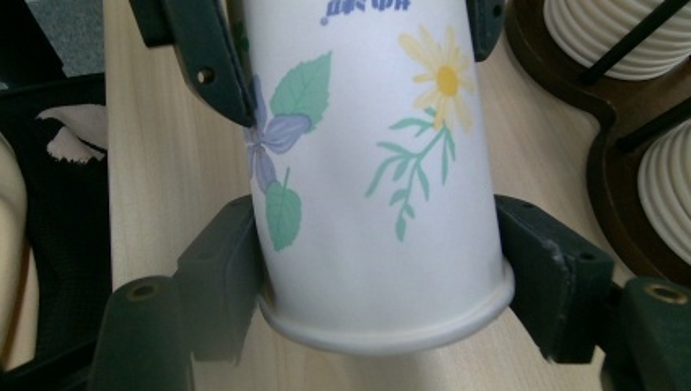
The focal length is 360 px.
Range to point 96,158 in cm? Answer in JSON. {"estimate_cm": 23.9}
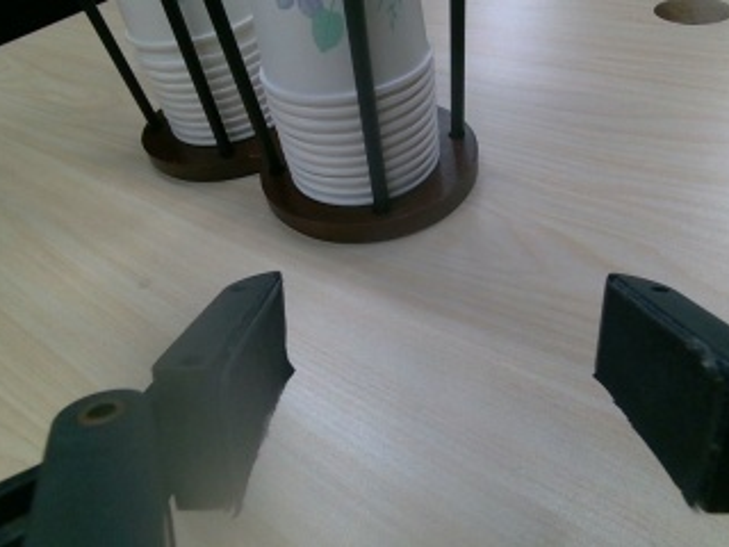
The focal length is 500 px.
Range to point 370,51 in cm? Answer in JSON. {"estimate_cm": 17.3}
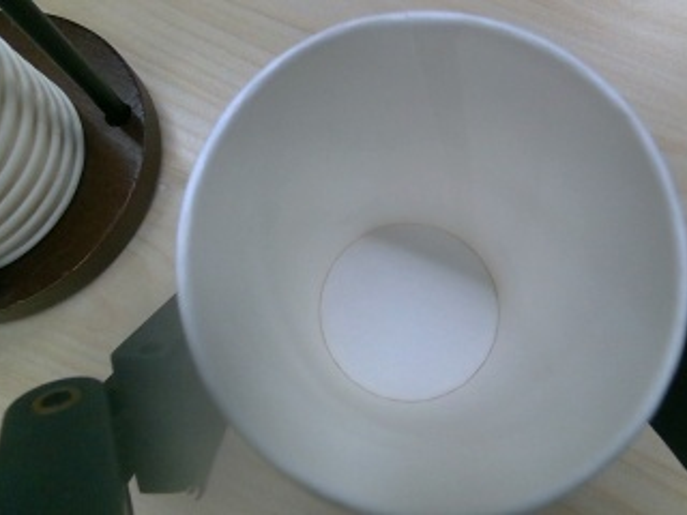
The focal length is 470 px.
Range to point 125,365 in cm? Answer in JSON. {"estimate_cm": 6.8}
